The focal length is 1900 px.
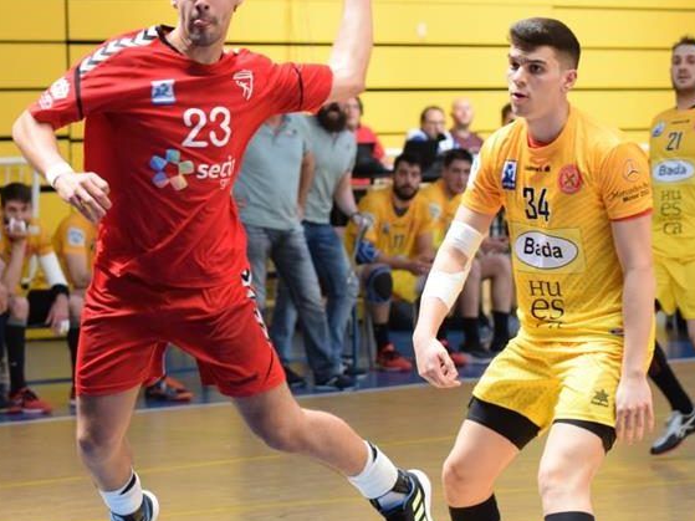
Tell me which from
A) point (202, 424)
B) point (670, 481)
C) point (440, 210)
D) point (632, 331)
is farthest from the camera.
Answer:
point (440, 210)

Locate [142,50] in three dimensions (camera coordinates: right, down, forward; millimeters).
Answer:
(-598, -612, 5509)

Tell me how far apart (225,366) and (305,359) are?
28.4 ft

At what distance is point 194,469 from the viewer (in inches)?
371

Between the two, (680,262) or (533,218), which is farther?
(680,262)

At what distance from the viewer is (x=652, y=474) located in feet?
29.3

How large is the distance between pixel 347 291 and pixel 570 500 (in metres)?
7.91

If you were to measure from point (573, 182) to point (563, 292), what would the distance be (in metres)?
0.32

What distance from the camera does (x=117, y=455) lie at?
5861 mm

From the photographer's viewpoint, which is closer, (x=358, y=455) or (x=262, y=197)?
(x=358, y=455)

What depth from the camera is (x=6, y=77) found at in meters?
15.8

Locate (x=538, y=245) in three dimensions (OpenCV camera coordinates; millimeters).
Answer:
(544, -43, 5428)

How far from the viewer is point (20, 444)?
34.0 ft

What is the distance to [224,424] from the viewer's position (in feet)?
36.5

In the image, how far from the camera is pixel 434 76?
18343 mm

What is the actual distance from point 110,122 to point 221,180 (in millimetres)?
381

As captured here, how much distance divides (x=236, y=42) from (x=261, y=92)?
11.6 meters

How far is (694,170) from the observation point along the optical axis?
30.9 ft

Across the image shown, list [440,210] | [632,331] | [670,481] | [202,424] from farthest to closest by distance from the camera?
[440,210]
[202,424]
[670,481]
[632,331]

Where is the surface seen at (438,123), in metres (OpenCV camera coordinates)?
(0.78, -1.18, 16.37)

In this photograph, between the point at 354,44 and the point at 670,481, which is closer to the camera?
the point at 354,44

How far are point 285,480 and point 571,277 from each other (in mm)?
3876

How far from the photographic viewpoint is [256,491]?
8708mm
